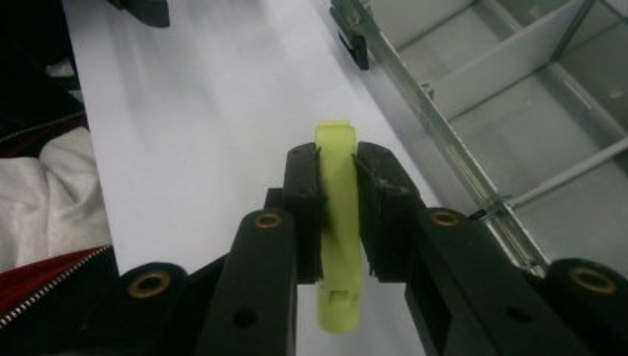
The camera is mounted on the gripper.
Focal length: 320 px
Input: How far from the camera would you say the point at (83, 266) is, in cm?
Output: Around 21.6cm.
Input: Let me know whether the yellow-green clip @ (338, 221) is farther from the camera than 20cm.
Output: No.
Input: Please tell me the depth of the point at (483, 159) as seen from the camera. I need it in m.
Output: Around 0.144m.
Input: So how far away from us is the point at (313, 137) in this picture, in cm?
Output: Around 17.5cm.
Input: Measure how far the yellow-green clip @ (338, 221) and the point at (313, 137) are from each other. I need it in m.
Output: Around 0.087m.
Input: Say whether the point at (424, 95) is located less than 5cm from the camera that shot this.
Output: No.
